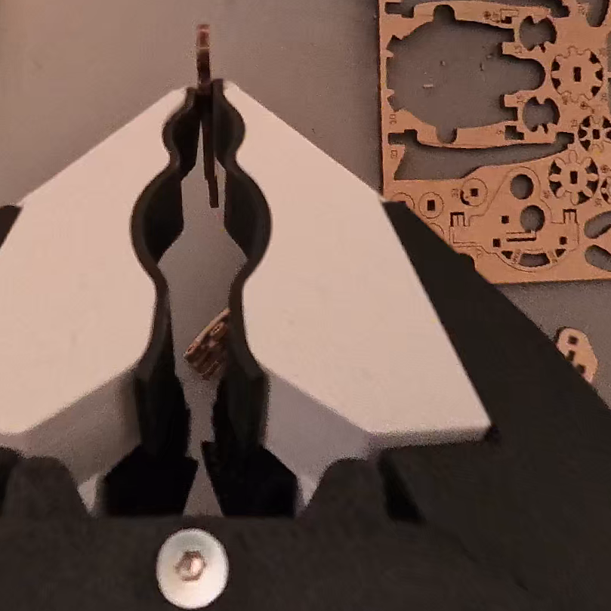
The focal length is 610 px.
> Checking: how far is the punched-out wooden sheet at pixel [584, 87] from my camera right now (millimeters)?
256 millimeters
> How far are pixel [537, 558] and the punched-out wooden sheet at pixel [584, 87] from each other (millimeters)?
240 millimeters
> Estimate depth: pixel [189, 426]. I need it in millimeters.
244 millimeters
